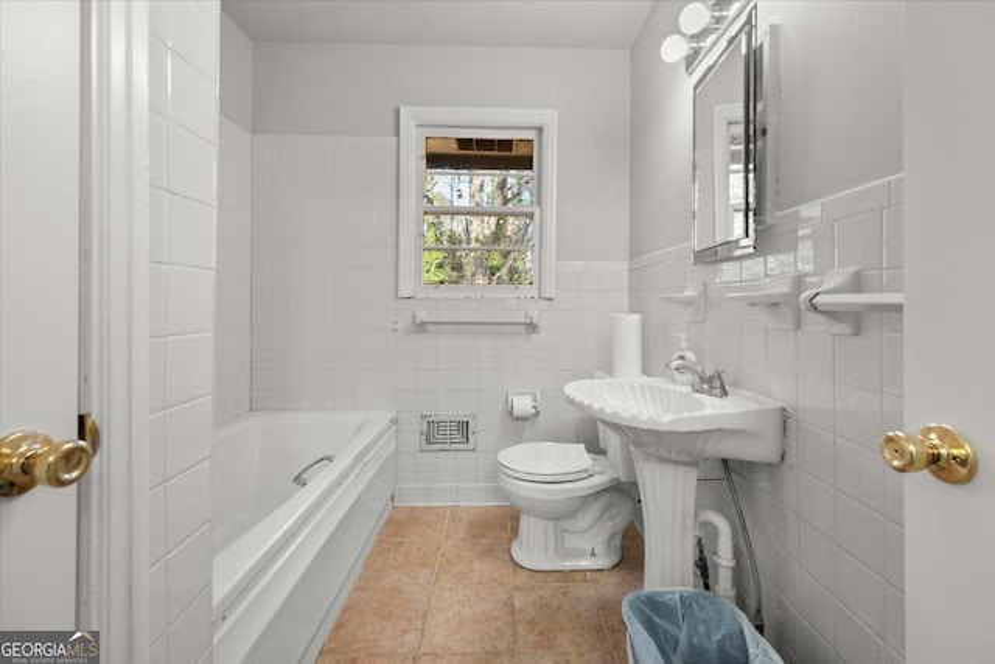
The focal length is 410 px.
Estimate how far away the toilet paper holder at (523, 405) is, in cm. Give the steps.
Opposite edges: (507, 405), (539, 405)
True size ~ 17.5 cm
Size in the image = 539 - 507 = 32 px
Depth = focal length * true size / size in the image = 410 * 17.5 / 32 = 224.2 cm
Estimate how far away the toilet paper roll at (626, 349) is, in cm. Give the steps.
Opposite edges: (626, 313), (627, 377)
True size ~ 30.3 cm
Size in the image = sqrt((627 - 626)**2 + (377 - 313)**2) = 64 px
Depth = focal length * true size / size in the image = 410 * 30.3 / 64 = 194.1 cm
